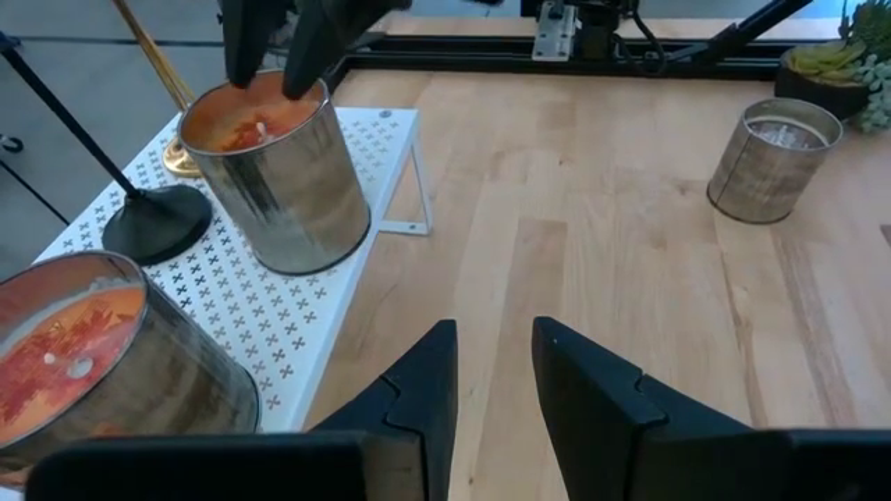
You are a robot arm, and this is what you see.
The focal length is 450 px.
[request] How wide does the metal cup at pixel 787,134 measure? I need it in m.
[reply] ~0.076 m
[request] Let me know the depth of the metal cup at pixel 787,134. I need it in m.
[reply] ~0.400 m
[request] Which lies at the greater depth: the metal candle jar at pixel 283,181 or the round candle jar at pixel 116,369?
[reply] the metal candle jar
